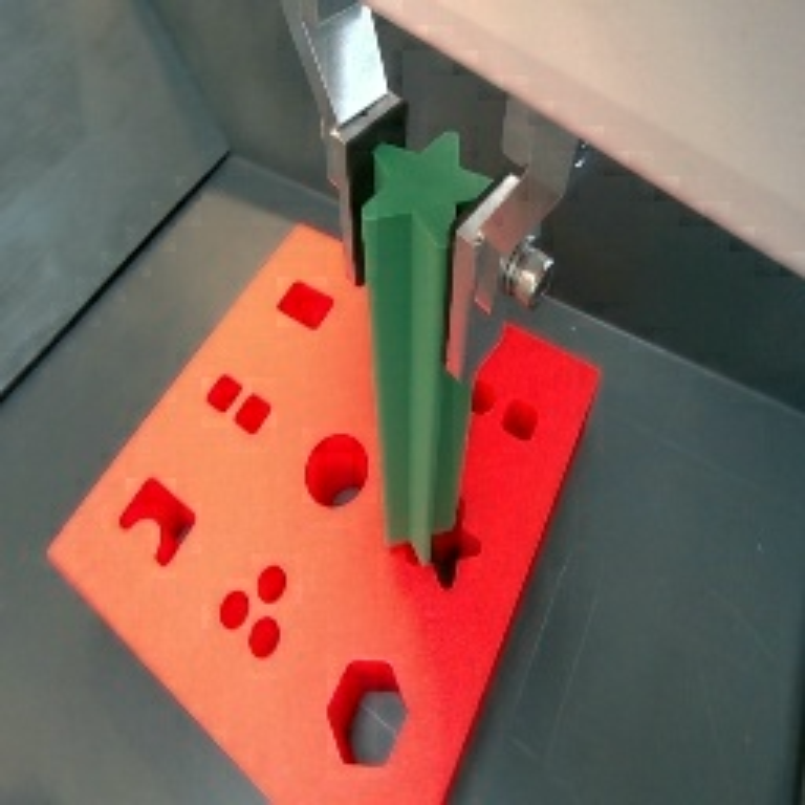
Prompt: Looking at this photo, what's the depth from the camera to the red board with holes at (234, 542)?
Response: Depth: 262 millimetres.

